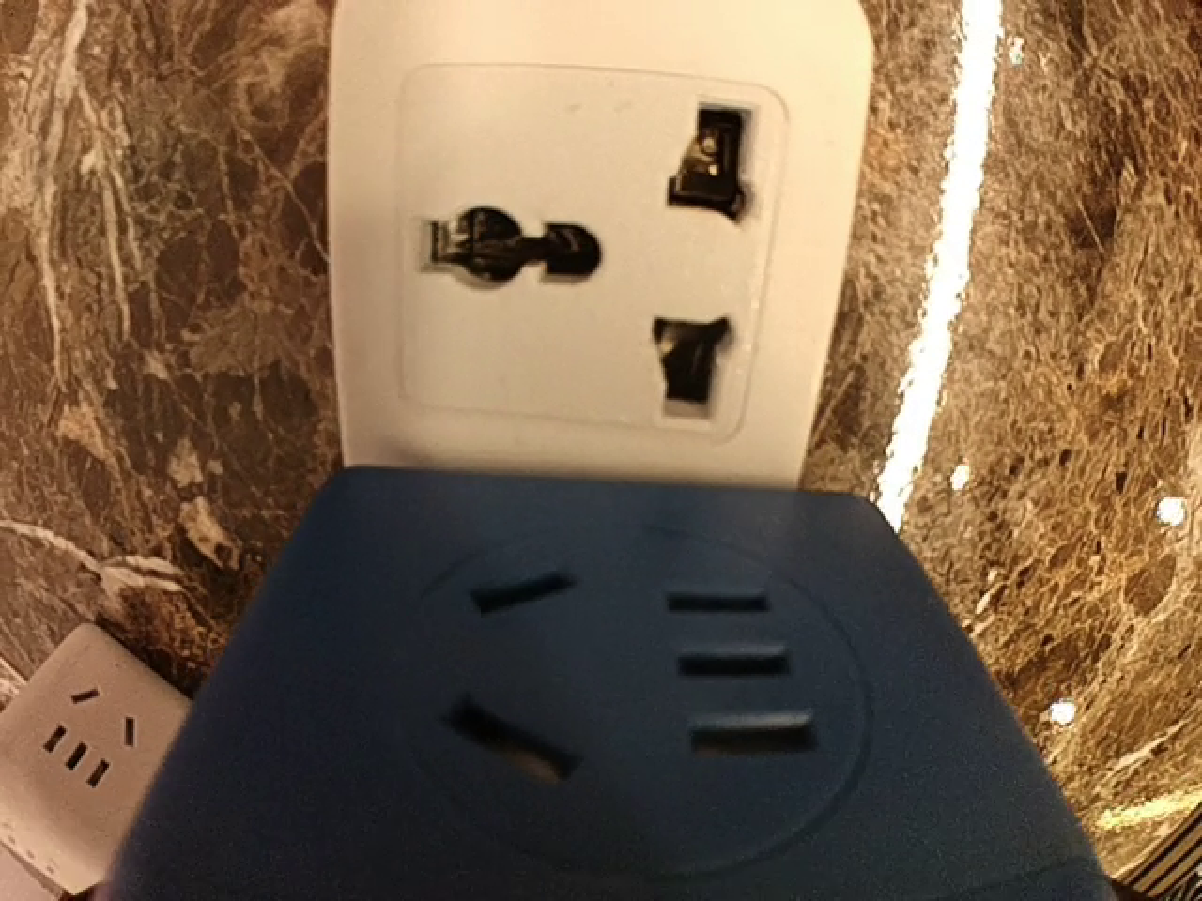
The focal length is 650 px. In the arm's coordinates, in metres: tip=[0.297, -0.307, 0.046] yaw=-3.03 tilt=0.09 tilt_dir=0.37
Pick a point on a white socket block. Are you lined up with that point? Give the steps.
White socket block: pixel (89, 731)
Spot straight below the gripper: (612, 670)
Gap right in the image ≈ -0.117 m
Gap up in the image ≈ -0.013 m
Image right, in the arm's axes = (cos(yaw), sin(yaw)) = (cos(-3.03), sin(-3.03)) = (-0.994, -0.111)
Image up, in the arm's axes = (-sin(yaw), cos(yaw)) = (0.111, -0.994)
Move = gap right × image right + gap up × image up = -0.117 × (-0.994, -0.111) + (-0.013) × (0.111, -0.994) = (0.115, 0.026) m
Goal = tip + move = (0.297, -0.307) + (0.115, 0.026) = (0.412, -0.281) m
Distance to move = √(0.115² + 0.026²) = 0.118 m
Lined up (within 0.02 m)? 0.118 ≥ 0.02, so no
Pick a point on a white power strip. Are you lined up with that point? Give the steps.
White power strip: pixel (594, 201)
Spot straight below the gripper: (612, 670)
Gap right in the image ≈ 0.001 m
Gap up in the image ≈ 0.085 m
Image right, in the arm's axes = (cos(yaw), sin(yaw)) = (cos(-3.03), sin(-3.03)) = (-0.994, -0.111)
Image up, in the arm's axes = (-sin(yaw), cos(yaw)) = (0.111, -0.994)
Move = gap right × image right + gap up × image up = 0.001 × (-0.994, -0.111) + 0.085 × (0.111, -0.994) = (0.008, -0.085) m
Goal = tip + move = (0.297, -0.307) + (0.008, -0.085) = (0.305, -0.392) m
Distance to move = √(0.008² + (-0.085)²) = 0.085 m
Lined up (within 0.02 m)? 0.085 ≥ 0.02, so no
